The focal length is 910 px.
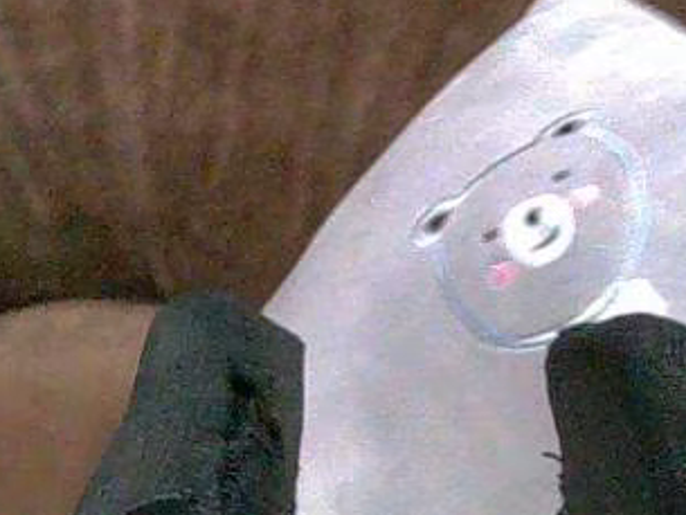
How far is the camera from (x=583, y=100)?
1.091 feet

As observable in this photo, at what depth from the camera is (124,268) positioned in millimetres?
732

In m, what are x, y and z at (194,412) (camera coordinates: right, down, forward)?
(-0.012, 0.013, 0.076)

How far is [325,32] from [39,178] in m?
0.252

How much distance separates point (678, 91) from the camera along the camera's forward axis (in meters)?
0.311

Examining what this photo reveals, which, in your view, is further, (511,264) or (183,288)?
(183,288)

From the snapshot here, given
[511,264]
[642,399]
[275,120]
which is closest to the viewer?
[642,399]

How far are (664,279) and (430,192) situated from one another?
11.5 centimetres

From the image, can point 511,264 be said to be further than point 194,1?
No

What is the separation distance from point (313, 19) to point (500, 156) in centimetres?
28.5

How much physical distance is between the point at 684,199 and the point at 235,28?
0.408 meters

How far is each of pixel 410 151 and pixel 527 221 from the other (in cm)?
10.3

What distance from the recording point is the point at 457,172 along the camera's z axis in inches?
13.99

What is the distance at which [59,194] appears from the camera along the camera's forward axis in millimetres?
694

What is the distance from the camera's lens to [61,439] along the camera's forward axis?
615 millimetres

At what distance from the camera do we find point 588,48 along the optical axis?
361 millimetres

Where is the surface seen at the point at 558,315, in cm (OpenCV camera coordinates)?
(6.9, 1.9, 29.0)

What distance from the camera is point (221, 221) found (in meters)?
0.663

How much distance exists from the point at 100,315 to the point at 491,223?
1.594 feet

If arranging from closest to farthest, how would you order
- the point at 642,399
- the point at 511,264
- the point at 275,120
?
the point at 642,399, the point at 511,264, the point at 275,120

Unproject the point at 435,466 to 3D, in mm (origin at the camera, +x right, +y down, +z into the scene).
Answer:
(32, 72, 314)

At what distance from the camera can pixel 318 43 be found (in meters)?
0.589
